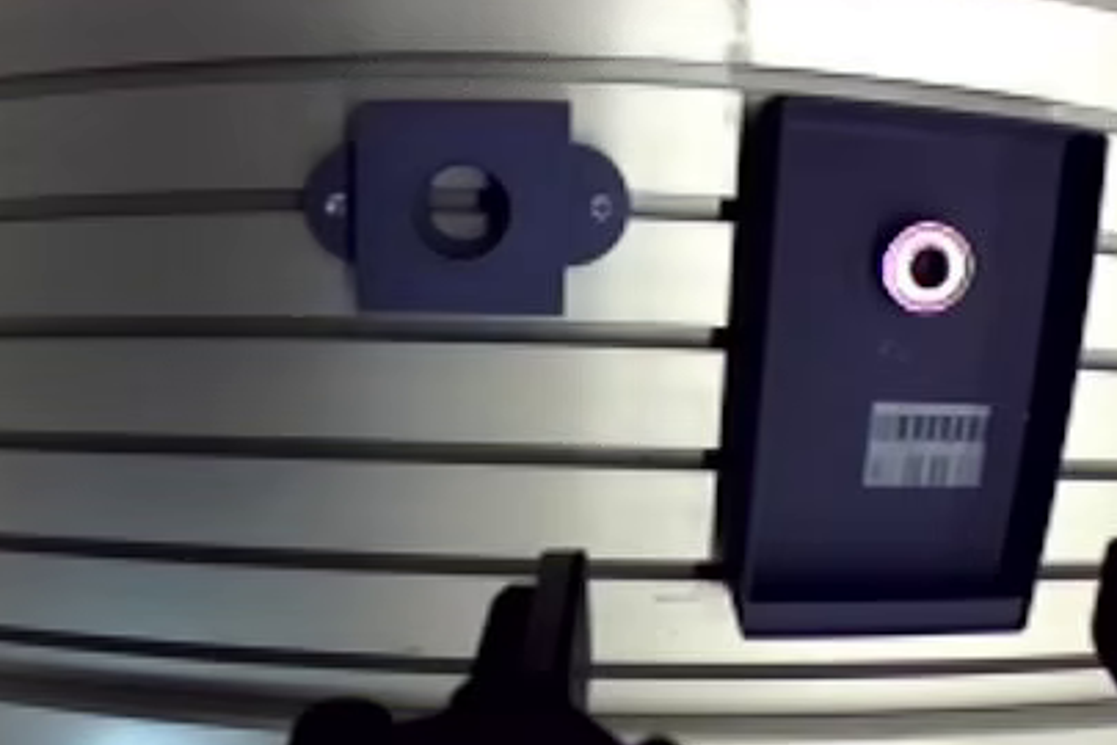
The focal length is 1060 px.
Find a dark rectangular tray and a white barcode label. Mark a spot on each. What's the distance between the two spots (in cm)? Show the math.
Dark rectangular tray: pixel (812, 514), depth ≈ 42.8 cm
White barcode label: pixel (930, 445), depth ≈ 42.1 cm
Offset across the image ≈ 5.6 cm
Depth offset = 42.8 - 42.1 = 0.7 cm
Straight-line distance = √(offset across the image² + depth offset²) = √(5.6² + 0.7²) = 5.6 cm
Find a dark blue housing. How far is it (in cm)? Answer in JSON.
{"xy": [464, 205], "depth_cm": 37.3}
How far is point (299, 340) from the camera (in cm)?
39.4
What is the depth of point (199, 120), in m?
0.358
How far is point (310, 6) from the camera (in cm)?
34.6
